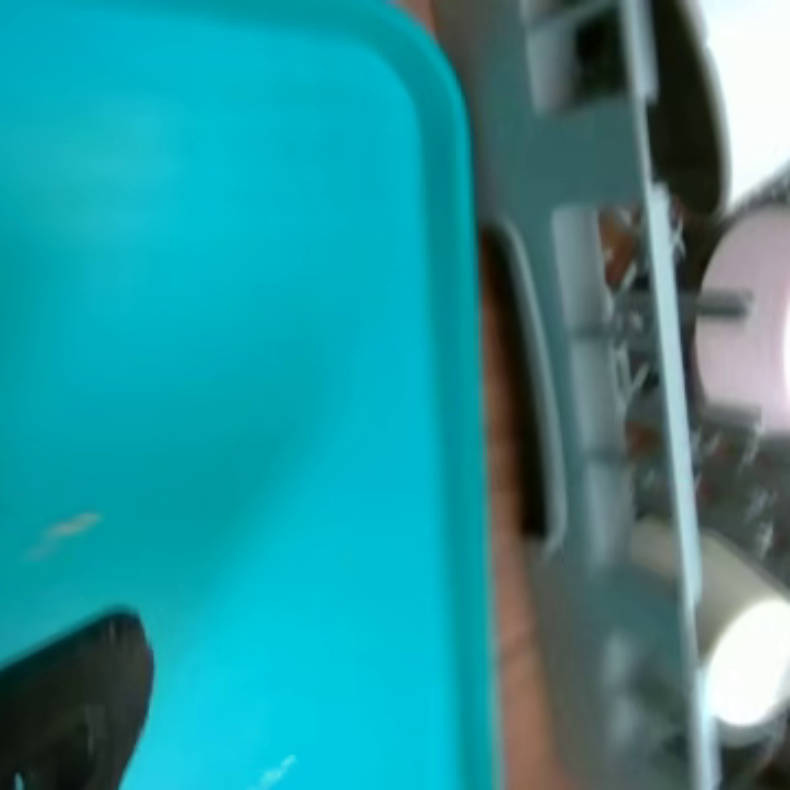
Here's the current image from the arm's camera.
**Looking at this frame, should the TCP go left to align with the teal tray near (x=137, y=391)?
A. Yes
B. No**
A

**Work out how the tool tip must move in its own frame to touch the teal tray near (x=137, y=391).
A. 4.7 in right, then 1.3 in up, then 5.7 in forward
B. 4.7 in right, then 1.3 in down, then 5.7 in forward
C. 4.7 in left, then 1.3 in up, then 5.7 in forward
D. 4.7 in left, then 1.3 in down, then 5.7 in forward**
D

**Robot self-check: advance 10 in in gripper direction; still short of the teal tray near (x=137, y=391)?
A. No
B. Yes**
A

